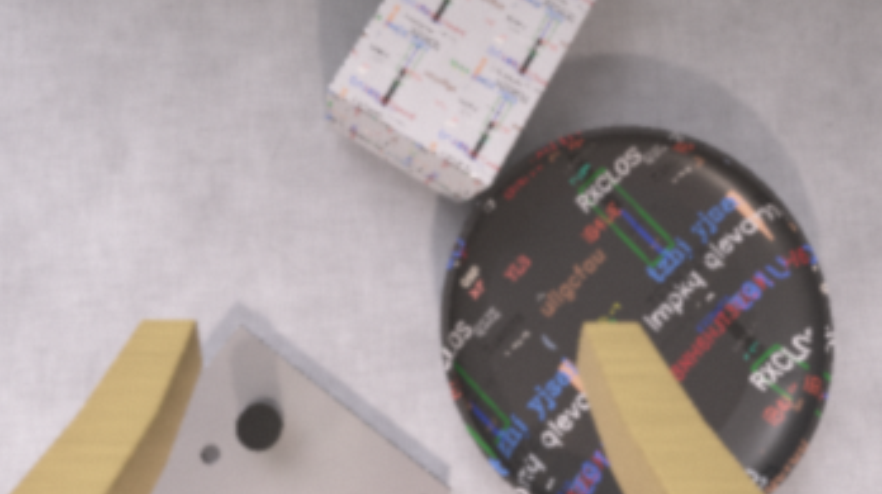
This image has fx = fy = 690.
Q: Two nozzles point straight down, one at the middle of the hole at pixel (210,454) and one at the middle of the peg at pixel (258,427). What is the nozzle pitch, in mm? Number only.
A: 34
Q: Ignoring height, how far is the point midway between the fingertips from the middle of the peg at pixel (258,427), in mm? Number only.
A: 76
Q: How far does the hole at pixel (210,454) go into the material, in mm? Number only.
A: 9
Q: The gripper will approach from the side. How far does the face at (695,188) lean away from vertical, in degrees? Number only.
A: 65
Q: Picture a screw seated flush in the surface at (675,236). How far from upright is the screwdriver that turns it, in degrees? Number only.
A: 0
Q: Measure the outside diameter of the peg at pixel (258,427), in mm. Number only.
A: 26
